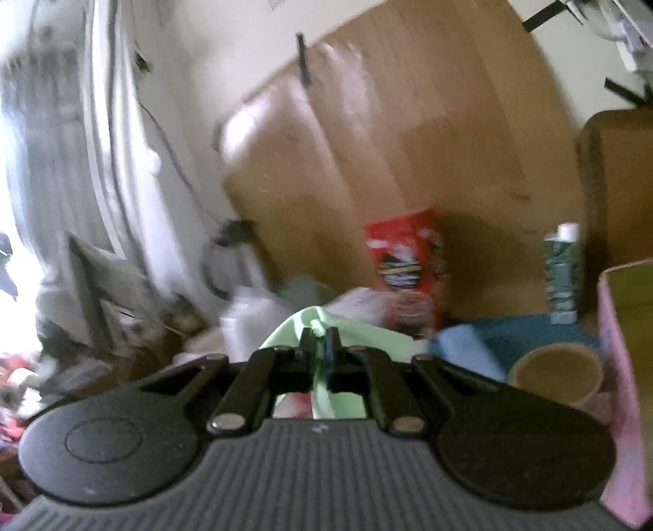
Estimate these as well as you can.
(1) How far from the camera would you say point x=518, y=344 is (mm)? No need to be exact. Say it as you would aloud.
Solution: three hundred fourteen millimetres
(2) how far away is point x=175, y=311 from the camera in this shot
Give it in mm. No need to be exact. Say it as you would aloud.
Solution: eight hundred twenty-five millimetres
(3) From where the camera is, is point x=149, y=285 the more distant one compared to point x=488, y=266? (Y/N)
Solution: Y
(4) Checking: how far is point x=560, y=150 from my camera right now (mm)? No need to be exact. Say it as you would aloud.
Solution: three hundred two millimetres
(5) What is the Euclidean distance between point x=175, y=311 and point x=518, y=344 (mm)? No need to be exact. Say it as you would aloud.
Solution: eight hundred forty-nine millimetres
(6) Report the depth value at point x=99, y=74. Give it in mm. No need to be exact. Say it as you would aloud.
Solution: eight hundred five millimetres
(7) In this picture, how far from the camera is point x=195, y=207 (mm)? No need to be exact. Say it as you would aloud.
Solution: eight hundred fifty-nine millimetres
